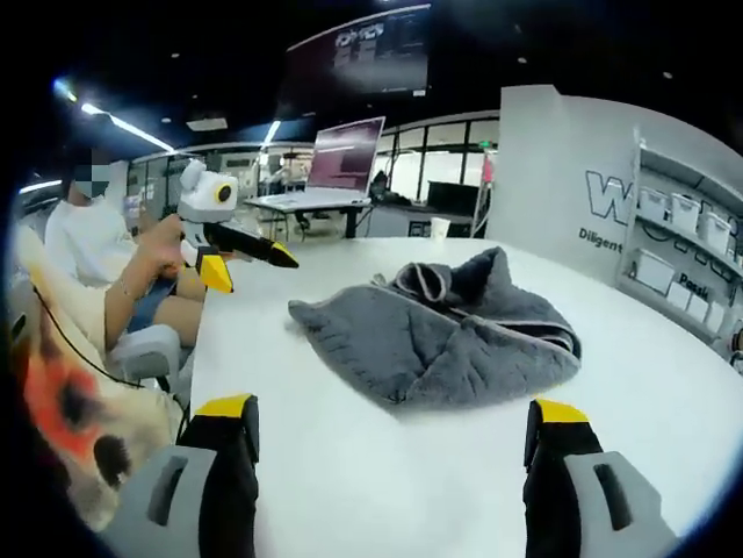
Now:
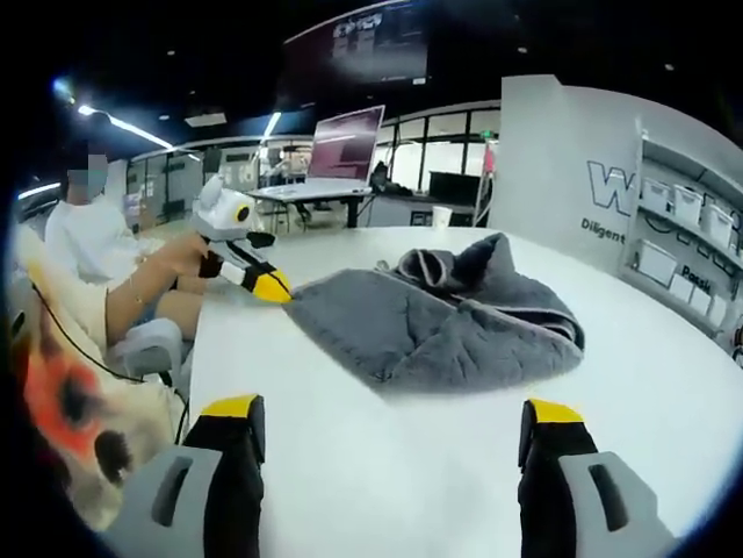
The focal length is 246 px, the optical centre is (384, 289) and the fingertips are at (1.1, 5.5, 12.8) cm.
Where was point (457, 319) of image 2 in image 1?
[462, 335]
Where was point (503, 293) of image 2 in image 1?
[503, 307]
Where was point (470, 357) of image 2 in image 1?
[479, 374]
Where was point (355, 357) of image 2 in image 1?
[367, 380]
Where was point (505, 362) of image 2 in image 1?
[510, 376]
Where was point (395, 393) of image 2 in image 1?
[405, 412]
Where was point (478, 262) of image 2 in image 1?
[477, 277]
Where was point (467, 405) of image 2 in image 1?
[474, 420]
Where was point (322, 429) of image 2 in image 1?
[326, 442]
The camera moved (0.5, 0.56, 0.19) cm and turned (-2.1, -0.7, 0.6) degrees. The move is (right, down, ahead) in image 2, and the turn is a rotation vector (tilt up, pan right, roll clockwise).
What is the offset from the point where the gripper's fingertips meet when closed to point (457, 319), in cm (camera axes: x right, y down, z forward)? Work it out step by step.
Same point in image 1: (462, 335)
Lens distortion: small
Corrected for the turn = (462, 335) rotated by (2.1, 0.7, -0.6) degrees = (465, 325)
Disparity in x = 465 − 457 = 8 px, too small to triangulate
Depth by eye ≈ 24.2 cm
Right of the camera ≈ 7.5 cm
Down from the camera ≈ 3.1 cm
From the fingertips = (right, down, depth) − fingertips = (7.5, 3.1, 24.2) − (1.1, 5.5, 12.8) = (6.4, -2.4, 11.4) cm
Would the fingertips close on that exact spot? no
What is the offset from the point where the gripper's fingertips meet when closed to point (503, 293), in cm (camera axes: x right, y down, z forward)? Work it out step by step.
Same point in image 1: (503, 307)
Lens distortion: small
Corrected for the turn = (503, 307) rotated by (2.1, 0.7, -0.6) degrees = (507, 297)
Disparity in x = 507 − 503 = 4 px, too small to triangulate
Depth by eye ≈ 27.3 cm
Right of the camera ≈ 14.3 cm
Down from the camera ≈ 0.5 cm
From the fingertips = (right, down, depth) − fingertips = (14.3, 0.5, 27.3) − (1.1, 5.5, 12.8) = (13.2, -5.0, 14.5) cm
Would the fingertips close on that exact spot? no
